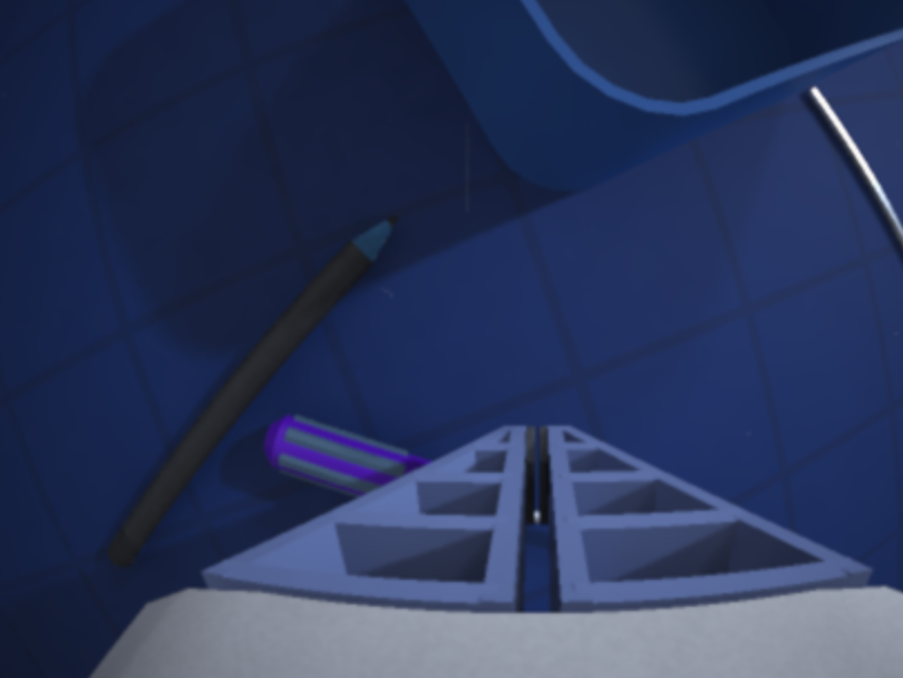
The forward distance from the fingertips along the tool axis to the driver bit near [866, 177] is 6 centimetres.
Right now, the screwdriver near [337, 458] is 4 centimetres from the gripper tips.
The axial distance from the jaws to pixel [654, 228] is 4 centimetres.
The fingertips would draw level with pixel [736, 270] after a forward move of 4 centimetres.
